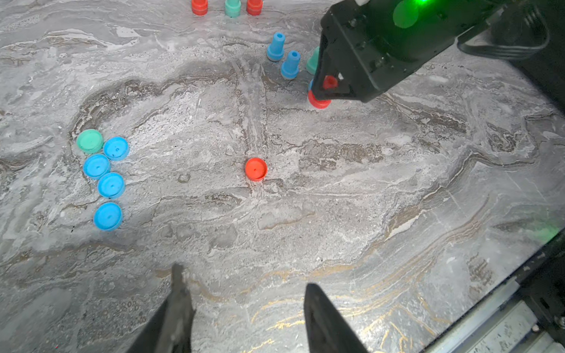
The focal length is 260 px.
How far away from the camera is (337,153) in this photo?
0.347 metres

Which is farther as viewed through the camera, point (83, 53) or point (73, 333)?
point (83, 53)

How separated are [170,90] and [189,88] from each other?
26 mm

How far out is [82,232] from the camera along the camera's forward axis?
0.773 ft

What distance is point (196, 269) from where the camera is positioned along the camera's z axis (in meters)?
0.254

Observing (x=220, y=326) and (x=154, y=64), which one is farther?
(x=154, y=64)

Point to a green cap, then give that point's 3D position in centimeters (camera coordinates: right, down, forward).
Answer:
(90, 141), at (-21.8, -3.7, 26.2)

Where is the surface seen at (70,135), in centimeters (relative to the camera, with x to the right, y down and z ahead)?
(-24.5, -4.3, 26.3)

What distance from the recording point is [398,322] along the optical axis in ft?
0.953

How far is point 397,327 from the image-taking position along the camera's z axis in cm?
28.9

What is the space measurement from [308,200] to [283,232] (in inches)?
1.88

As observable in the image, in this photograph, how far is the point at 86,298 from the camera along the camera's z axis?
0.722 ft

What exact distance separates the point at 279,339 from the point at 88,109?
318mm

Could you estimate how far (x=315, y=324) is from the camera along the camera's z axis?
8.6 centimetres

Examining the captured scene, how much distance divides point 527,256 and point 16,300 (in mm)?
543

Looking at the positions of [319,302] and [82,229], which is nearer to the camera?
[319,302]

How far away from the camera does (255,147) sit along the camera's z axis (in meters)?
0.320

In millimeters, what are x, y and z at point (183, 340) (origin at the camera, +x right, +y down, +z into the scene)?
(-35, 52, 89)
